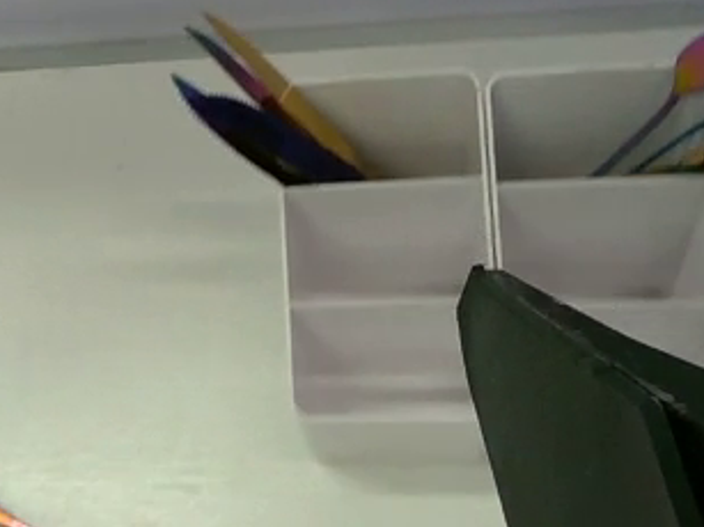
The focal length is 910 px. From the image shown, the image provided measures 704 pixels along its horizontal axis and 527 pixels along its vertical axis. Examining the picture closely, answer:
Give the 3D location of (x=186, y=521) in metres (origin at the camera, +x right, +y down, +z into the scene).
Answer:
(-0.085, 0.132, 0.473)

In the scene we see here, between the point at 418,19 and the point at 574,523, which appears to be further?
the point at 418,19

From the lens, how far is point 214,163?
57.5 centimetres

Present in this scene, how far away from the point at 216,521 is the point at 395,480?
0.305 ft

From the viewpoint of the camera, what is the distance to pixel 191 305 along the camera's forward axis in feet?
1.739

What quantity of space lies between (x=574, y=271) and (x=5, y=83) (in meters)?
0.406

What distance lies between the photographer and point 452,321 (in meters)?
0.440

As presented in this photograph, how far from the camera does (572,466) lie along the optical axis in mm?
111

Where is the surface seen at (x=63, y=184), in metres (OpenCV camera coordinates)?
(-0.190, -0.051, 0.575)

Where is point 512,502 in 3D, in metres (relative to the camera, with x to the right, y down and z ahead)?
(0.021, 0.032, 0.133)

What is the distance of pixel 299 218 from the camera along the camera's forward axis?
0.445 meters

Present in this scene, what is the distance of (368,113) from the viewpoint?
17.80 inches

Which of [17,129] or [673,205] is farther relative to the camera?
[17,129]

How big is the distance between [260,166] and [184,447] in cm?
17.2

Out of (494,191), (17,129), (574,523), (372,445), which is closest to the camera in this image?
(574,523)

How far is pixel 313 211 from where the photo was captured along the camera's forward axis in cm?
44.3

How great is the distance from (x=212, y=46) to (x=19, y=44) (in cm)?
32.9

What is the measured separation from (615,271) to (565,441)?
1.287 ft

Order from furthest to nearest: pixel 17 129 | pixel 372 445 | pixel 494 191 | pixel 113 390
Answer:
pixel 17 129 > pixel 113 390 > pixel 372 445 > pixel 494 191

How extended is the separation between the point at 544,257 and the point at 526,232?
0.029 m

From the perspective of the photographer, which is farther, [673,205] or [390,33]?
[390,33]

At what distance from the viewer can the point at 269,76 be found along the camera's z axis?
415 mm

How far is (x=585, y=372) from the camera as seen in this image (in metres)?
0.106
